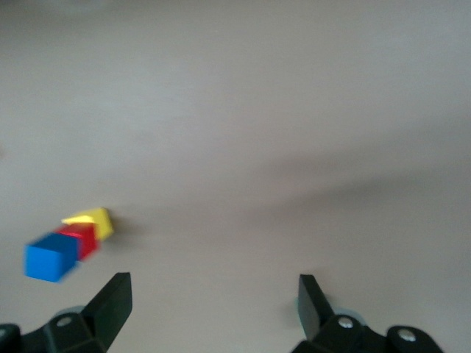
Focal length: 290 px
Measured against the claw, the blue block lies left.
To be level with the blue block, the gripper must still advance 223 millimeters.
